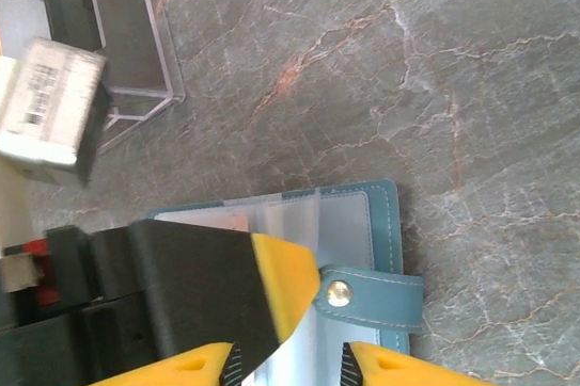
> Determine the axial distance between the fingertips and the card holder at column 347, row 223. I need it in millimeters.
90 mm
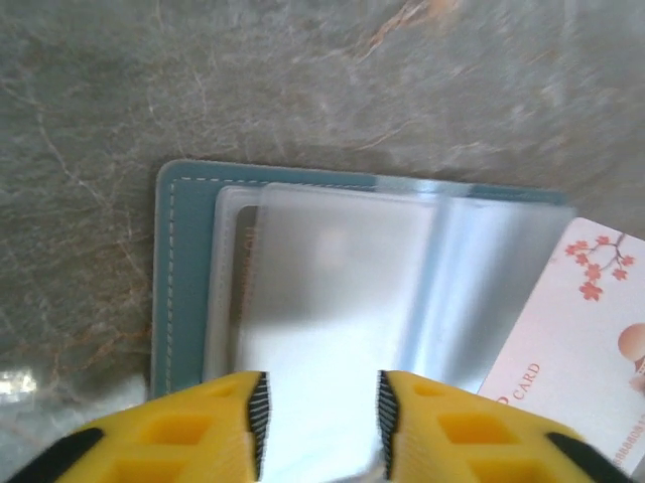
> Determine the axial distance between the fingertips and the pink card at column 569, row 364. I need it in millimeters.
28 mm
